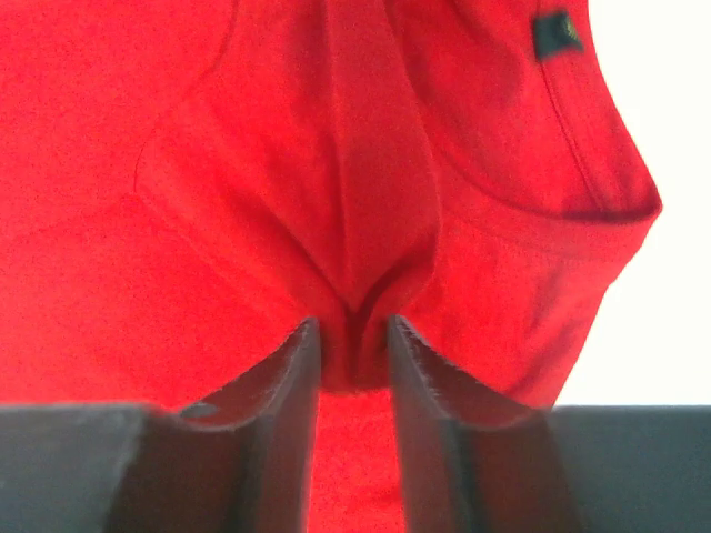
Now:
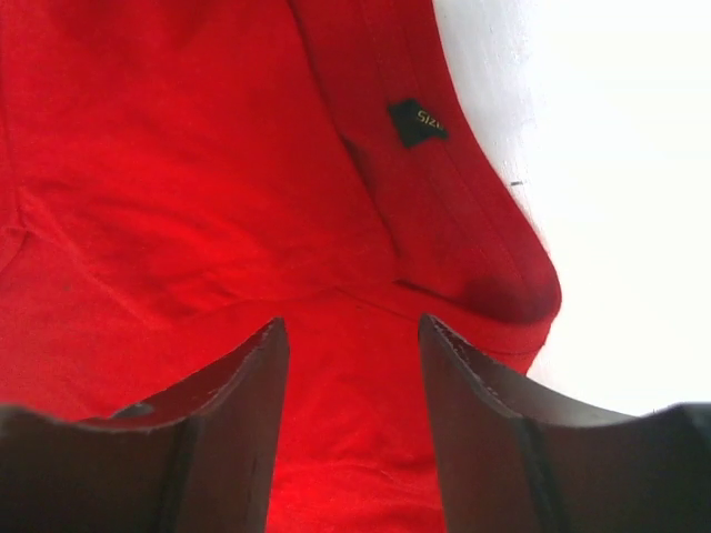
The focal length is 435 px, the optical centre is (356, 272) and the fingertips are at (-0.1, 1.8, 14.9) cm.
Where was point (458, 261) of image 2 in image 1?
[563, 174]
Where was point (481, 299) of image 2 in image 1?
[578, 212]
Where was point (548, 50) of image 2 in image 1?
out of view
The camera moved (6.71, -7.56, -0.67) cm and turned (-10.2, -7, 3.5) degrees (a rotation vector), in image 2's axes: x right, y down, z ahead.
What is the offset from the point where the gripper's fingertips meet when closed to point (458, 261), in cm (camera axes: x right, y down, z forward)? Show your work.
Match in image 1: (563, 174)
Lens distortion: small
Corrected for the turn = (563, 174) rotated by (10.2, 7, -3.5) degrees = (639, 61)
Parallax in y = 61 − 261 = -200 px
Pixels from centre = 61 − 272 = -211 px
Depth = (focal length × move down − pixels from centre × move ahead) ÷ parallax = (435 × (-7.56) − (-211) × (-0.67)) ÷ (-200) = (-3288.6 − 141.37) ÷ (-200) = -3429.97 ÷ (-200) = 17.1 cm
Right of the camera = (x − centre x) × depth ÷ focal length = (458 − 356) × 17.1 ÷ 435 = 4.0 cm
Down from the camera = (y − centre y) × depth ÷ focal length = (261 − 272) × 17.1 ÷ 435 = -0.4 cm
From the fingertips = (right, down, depth) − fingertips = (4.0, -0.4, 17.1) − (-0.1, 1.8, 14.9) = (4.1, -2.2, 2.2) cm
If I closed now, would that point be between the fingertips? no
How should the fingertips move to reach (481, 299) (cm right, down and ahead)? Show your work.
Match in image 1: (578, 212)
Lens distortion: small
Corrected for the turn = (578, 212) rotated by (10.2, 7, -3.5) degrees = (655, 105)
Parallax in y = 105 − 299 = -194 px
Pixels from centre = 105 − 272 = -167 px
Depth = (focal length × move down − pixels from centre × move ahead) ÷ parallax = (435 × (-7.56) − (-167) × (-0.67)) ÷ (-194) = (-3288.6 − 111.89) ÷ (-194) = -3400.49 ÷ (-194) = 17.5 cm
Right of the camera = (x − centre x) × depth ÷ focal length = (481 − 356) × 17.5 ÷ 435 = 5.0 cm
Down from the camera = (y − centre y) × depth ÷ focal length = (299 − 272) × 17.5 ÷ 435 = 1.1 cm
From the fingertips = (right, down, depth) − fingertips = (5.0, 1.1, 17.5) − (-0.1, 1.8, 14.9) = (5.1, -0.7, 2.6) cm
If I closed now, would that point be between the fingertips? no
